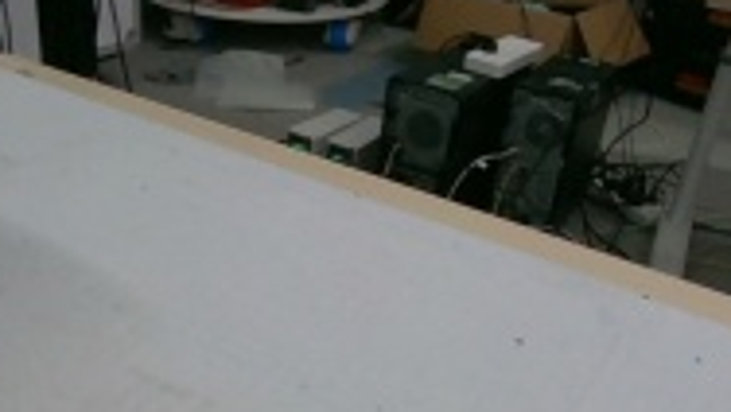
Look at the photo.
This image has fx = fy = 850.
Input: i need the depth for point <433, 149>
Output: It's about 1.77 meters away.
Input: Point <620, 149> to point <620, 301>, how far?
Output: ~2.03 meters
Input: How far into the scene is point <631, 95>, counting from the camera?
Output: The depth is 2.84 meters.
